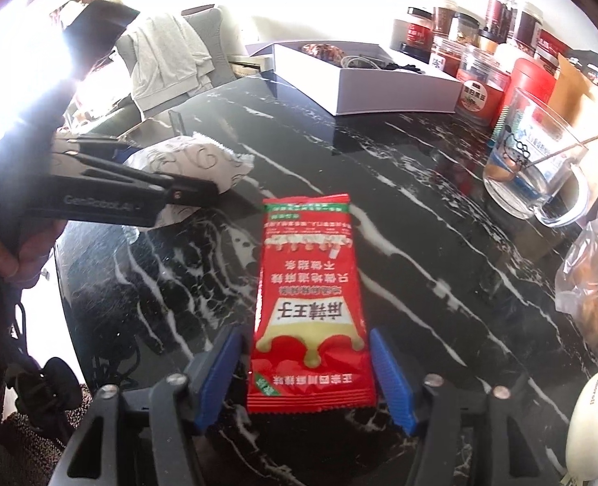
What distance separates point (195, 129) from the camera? 0.262 metres.
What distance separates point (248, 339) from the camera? 0.124 metres.
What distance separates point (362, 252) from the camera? 0.157 metres.
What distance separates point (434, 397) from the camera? 0.060 metres.
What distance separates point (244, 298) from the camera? 0.139 metres.
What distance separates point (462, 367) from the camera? 0.110 metres.
